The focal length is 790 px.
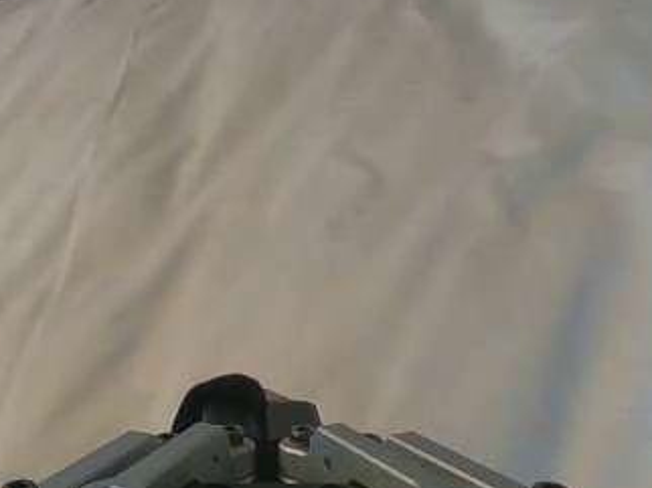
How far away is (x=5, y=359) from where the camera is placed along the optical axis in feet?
1.573

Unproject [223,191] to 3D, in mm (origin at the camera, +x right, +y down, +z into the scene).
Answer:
(-78, -40, 596)

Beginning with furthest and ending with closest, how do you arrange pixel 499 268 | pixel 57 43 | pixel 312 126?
pixel 57 43 → pixel 312 126 → pixel 499 268

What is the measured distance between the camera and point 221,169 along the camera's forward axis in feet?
2.046

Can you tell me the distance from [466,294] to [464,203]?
0.282 feet

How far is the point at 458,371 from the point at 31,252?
33.5 centimetres

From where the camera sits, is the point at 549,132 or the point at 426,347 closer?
the point at 426,347

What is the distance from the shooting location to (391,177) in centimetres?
55.6

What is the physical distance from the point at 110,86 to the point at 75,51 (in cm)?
15.6

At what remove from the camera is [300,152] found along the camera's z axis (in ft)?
2.015

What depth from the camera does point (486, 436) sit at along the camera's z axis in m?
0.374

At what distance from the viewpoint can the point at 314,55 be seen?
757 millimetres

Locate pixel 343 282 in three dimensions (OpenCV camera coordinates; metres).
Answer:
(0.009, 0.023, 0.475)

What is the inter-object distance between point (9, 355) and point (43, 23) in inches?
28.08

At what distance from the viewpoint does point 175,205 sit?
596mm

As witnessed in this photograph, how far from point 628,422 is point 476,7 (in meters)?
0.503

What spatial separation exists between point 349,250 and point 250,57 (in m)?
0.359

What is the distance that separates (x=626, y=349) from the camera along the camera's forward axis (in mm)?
400

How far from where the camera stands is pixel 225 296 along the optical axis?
0.492 metres

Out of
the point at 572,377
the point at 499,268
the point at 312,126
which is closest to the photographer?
the point at 572,377

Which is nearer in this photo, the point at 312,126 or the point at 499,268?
the point at 499,268

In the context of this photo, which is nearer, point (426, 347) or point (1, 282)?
point (426, 347)

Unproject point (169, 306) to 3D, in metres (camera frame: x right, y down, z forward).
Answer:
(-0.099, 0.040, 0.495)
